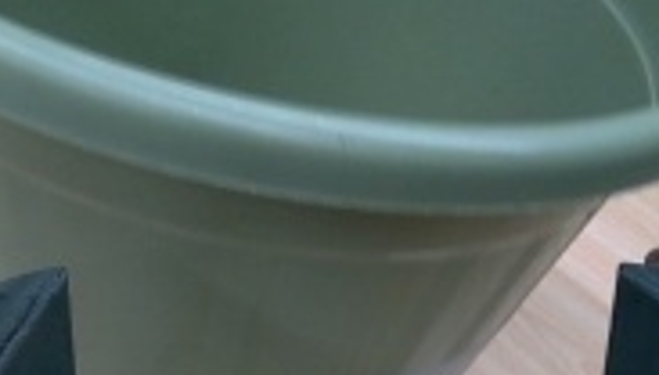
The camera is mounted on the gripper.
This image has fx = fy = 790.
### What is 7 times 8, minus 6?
It's 50

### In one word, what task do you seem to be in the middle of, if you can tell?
Unclear

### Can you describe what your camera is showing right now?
A green, rounded plastic container with a thick, smooth rim fills most of the view, seen from close up. Part of a light wood-look surface shows at the right, and dark gripper fingers poke in at the lower left and lower right corners.

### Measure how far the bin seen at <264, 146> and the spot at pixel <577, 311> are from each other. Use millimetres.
approximately 306 mm

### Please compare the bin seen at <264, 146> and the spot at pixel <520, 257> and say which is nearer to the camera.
the bin seen at <264, 146>

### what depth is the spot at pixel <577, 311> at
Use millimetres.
approximately 383 mm

